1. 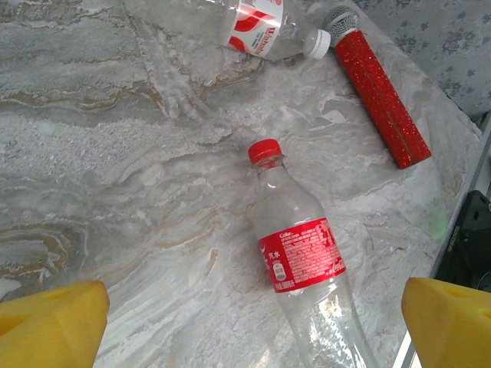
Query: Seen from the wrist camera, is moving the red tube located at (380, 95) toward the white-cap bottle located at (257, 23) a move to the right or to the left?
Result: left
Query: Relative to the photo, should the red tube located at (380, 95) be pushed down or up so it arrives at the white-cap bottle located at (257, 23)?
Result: up
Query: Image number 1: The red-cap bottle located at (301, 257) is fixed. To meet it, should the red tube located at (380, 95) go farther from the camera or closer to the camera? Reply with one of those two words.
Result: closer
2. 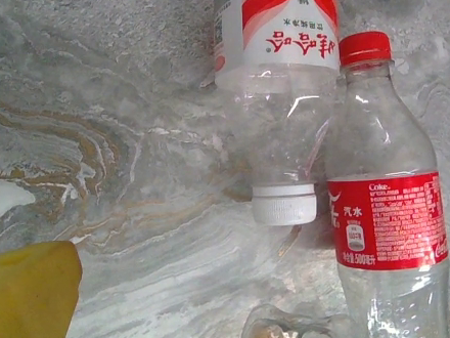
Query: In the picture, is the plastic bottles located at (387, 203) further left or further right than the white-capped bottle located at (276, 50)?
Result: right
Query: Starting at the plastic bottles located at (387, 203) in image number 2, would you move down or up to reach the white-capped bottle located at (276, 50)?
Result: up
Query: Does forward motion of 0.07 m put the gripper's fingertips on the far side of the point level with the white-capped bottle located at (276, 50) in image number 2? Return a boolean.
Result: false
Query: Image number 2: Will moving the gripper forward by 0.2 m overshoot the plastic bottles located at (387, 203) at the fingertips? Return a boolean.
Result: true
